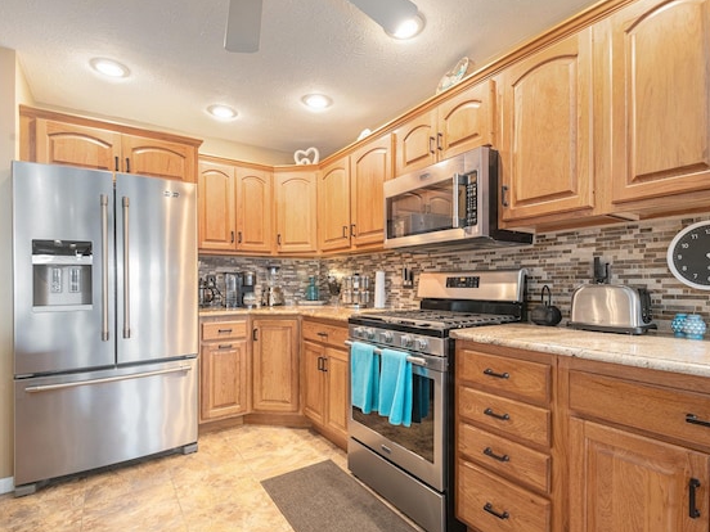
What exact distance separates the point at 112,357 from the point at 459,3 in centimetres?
272

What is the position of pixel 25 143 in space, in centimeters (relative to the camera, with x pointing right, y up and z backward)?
(-196, 73, -241)

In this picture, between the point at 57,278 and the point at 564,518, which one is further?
the point at 57,278

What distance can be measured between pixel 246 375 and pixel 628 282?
2.61 metres

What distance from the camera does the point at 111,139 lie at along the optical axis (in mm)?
2620

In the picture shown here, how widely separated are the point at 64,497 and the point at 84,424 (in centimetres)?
36

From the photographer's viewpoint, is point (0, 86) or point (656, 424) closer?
point (656, 424)

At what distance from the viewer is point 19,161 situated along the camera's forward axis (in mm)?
2269

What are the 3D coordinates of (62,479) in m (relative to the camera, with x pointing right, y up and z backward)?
(-1.69, -1.24, -2.32)

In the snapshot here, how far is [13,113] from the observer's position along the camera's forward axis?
2.30m

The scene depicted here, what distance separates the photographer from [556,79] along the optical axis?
1.65m

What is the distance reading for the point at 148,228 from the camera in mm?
2484

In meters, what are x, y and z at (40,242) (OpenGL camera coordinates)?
(-1.74, 0.13, -2.24)

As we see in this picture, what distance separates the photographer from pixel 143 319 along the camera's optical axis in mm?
2456

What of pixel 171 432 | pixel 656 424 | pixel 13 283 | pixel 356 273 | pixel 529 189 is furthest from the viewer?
pixel 356 273

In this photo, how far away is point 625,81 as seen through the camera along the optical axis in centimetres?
142

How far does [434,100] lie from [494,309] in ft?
4.19

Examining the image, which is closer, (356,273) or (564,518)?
(564,518)

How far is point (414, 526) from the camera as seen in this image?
180cm

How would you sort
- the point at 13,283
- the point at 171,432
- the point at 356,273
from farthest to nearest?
the point at 356,273 > the point at 171,432 > the point at 13,283

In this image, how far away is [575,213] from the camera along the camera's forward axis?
161cm

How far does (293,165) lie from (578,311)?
281cm

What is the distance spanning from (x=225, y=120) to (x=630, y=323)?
10.3ft
